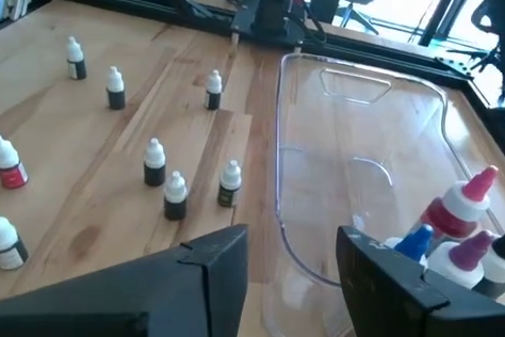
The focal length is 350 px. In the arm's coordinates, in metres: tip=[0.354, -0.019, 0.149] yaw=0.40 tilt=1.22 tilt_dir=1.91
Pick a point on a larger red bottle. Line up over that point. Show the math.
Larger red bottle: at (453, 212)
Where the gripper would land: below the image
Error right in the image: about 0.139 m
Error up in the image: about 0.104 m
Image right, in the arm's axes = (cos(yaw), sin(yaw)) = (cos(0.40), sin(0.40)) = (0.921, 0.389)
Image up, in the arm's axes = (-sin(yaw), cos(yaw)) = (-0.389, 0.921)
Move = error right * image right + error up * image up = 0.139 * (0.921, 0.389) + 0.104 * (-0.389, 0.921) = (0.088, 0.150) m
Target = tip + move = (0.354, -0.019) + (0.088, 0.150) = (0.442, 0.131) m
Length of the move = sqrt(0.088^2 + 0.150^2) = 0.174 m
Lined up to begin with (within 0.02 m)? 0.174 >= 0.02, so no
